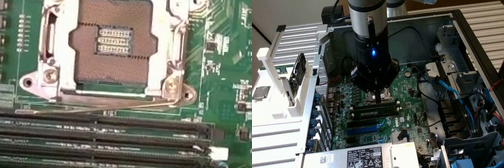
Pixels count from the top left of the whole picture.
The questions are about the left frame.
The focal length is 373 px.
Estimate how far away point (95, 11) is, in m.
0.216
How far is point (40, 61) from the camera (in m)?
0.213
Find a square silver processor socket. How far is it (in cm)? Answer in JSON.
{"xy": [108, 42], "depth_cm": 21.7}
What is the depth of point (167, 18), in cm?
21.4
